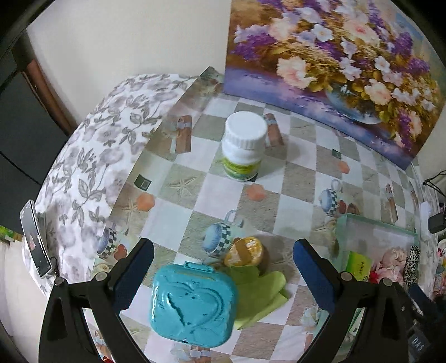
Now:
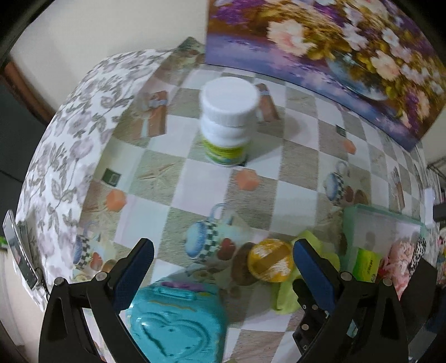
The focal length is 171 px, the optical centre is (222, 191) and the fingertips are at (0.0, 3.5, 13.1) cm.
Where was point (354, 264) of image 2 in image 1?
[345, 266]
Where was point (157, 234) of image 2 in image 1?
[180, 232]
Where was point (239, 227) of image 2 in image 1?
[247, 230]
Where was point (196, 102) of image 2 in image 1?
[216, 126]
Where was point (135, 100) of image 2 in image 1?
[164, 121]
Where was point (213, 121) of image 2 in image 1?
[233, 144]
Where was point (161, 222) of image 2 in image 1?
[184, 222]
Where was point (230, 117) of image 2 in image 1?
[246, 141]
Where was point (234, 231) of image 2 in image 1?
[244, 232]
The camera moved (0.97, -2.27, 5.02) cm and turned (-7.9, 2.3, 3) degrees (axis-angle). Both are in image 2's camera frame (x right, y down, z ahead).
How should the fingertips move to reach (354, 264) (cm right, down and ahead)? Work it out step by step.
Match in image 1: (345, 266)
Lens distortion: too large to triangulate
Depth: about 15.9 cm
Right of the camera: about 17.3 cm
Down from the camera: about 9.5 cm
Offset = (right, down, depth) - fingertips = (17.3, 9.5, 15.9) - (0.0, 3.5, 13.1) = (17.3, 6.0, 2.8) cm
Would the fingertips close on that exact spot? no
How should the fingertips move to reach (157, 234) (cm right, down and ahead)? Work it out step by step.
Match in image 1: (180, 232)
Lens distortion: small
Without the rotation = (180, 232) rotated by (7.9, -2.3, -3) degrees = (175, 210)
Disparity in y = 210 - 234 = -24 px
Pixels from centre = 210 - 191 = 19 px
Depth = (focal length * move down - pixels from centre * move ahead) / disparity = (171 * (-2.27) - 19 * 5.02) / (-24) = (-388.17 - 95.38) / (-24) = -483.55 / (-24) = 20.1 cm
Right of the camera: about -8.2 cm
Down from the camera: about 5.4 cm
Offset = (right, down, depth) - fingertips = (-8.2, 5.4, 20.1) - (0.0, 3.5, 13.1) = (-8.2, 1.9, 7.0) cm
Would the fingertips close on that exact spot? no
